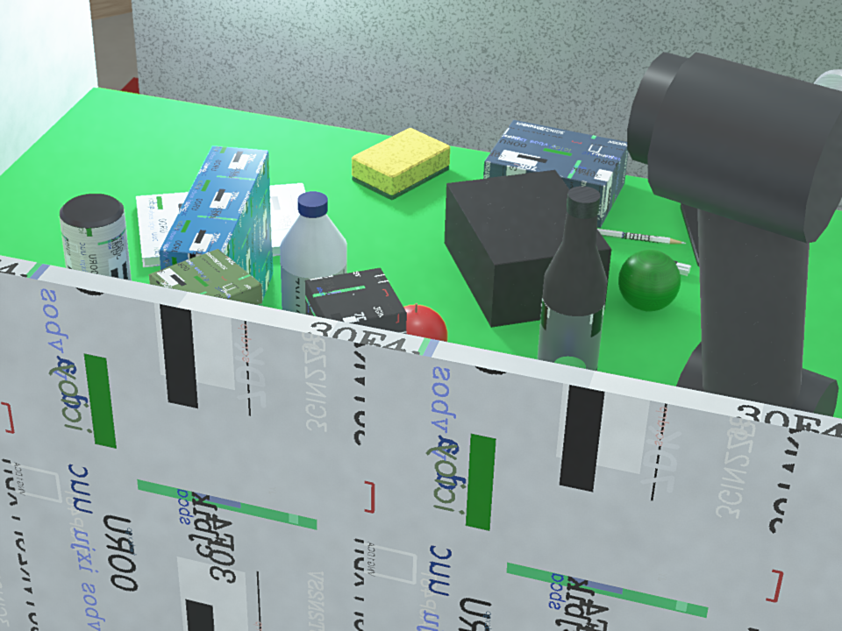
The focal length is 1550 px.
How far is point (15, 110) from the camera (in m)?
1.89
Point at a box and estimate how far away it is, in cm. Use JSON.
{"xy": [509, 240], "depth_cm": 164.0}
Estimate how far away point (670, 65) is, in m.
1.38
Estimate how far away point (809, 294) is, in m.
1.72
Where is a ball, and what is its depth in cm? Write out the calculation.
Pixel: (649, 280)
Endpoints: (618, 280), (680, 280)
Apparent span = 680 - 618 = 62 px
True span: about 6.5 cm
Distance = focal length * true span / apparent span = 1550 * 6.5 / 62 = 162.5 cm
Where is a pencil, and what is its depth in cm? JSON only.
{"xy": [638, 237], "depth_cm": 179.3}
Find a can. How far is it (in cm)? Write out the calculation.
Pixel: (96, 235)
Endpoints: (62, 241), (126, 235)
Apparent span = sqrt((126 - 62)^2 + (241 - 235)^2) = 64 px
True span: about 6.4 cm
Distance = focal length * true span / apparent span = 1550 * 6.4 / 64 = 155.0 cm
